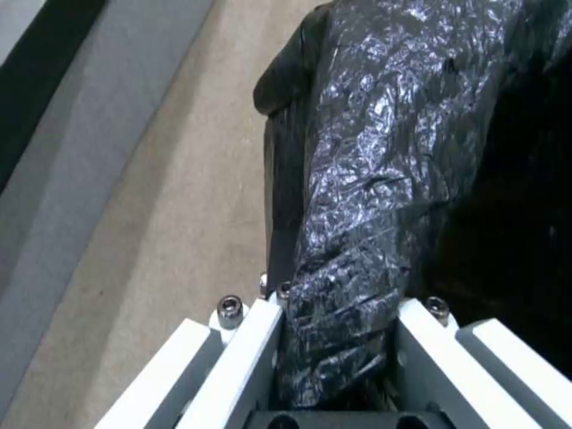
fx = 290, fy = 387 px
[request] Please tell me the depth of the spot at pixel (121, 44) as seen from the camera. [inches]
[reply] 17.6 in.
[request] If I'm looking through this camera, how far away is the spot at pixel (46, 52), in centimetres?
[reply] 30.4 cm.
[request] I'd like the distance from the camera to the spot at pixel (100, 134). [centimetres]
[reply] 46.0 cm.
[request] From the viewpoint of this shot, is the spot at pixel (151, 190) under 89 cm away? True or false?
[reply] True.
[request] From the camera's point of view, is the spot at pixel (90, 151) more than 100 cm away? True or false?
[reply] False.
